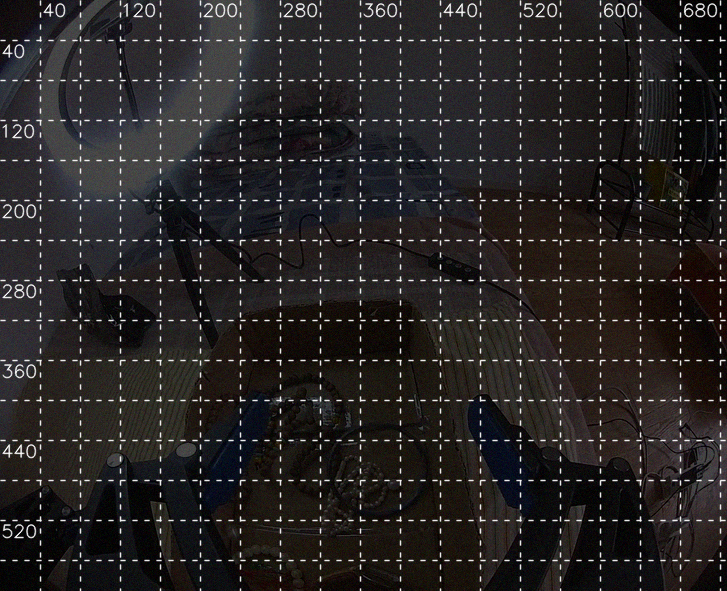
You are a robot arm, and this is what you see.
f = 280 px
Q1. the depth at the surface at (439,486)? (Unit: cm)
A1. approx. 16 centimetres

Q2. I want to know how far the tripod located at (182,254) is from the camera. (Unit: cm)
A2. approx. 25 centimetres

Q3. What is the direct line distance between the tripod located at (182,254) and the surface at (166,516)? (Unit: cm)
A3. approx. 27 centimetres

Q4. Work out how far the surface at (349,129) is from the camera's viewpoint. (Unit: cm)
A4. approx. 83 centimetres

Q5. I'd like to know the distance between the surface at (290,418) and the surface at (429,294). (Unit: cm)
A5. approx. 21 centimetres

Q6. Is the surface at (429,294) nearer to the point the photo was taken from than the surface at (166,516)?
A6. no

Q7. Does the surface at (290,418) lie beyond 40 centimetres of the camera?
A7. no

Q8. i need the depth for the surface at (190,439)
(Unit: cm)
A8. approx. 16 centimetres

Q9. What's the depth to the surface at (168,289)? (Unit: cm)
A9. approx. 40 centimetres

